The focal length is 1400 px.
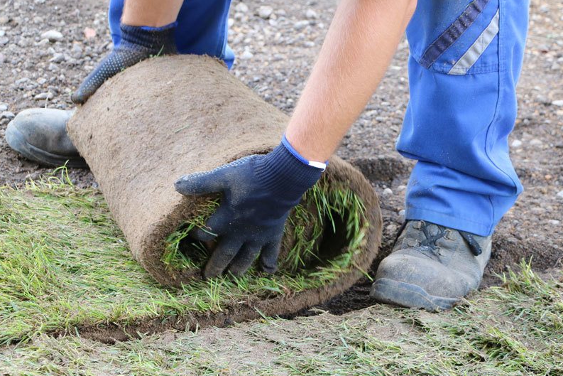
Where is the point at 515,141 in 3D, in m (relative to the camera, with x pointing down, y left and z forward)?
(-0.21, -1.09, 6.55)

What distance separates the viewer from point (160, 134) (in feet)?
14.7

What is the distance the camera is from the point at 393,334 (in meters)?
4.06

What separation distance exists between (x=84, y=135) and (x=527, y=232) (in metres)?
1.69

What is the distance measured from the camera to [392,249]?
5022mm

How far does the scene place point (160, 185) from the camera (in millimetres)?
4181

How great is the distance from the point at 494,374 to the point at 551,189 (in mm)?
2281

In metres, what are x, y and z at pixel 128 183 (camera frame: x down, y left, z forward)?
(-0.02, 0.48, 4.42)

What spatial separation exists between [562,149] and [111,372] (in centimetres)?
344

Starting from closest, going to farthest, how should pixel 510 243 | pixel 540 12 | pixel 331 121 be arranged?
pixel 331 121 → pixel 510 243 → pixel 540 12

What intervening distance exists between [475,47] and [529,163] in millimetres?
1925

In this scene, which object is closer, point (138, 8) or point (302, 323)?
point (302, 323)

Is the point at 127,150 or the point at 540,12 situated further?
the point at 540,12

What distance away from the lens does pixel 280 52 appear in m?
7.86

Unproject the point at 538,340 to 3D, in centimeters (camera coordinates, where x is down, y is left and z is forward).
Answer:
(44, -74, 404)

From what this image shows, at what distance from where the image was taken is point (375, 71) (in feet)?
11.9

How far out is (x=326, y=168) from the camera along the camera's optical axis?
423cm

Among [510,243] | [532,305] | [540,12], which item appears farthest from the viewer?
[540,12]

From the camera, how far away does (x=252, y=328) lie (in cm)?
405

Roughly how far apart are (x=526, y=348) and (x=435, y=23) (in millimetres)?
1094

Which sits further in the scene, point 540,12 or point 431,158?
point 540,12

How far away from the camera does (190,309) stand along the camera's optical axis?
4080 millimetres

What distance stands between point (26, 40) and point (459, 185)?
10.9ft
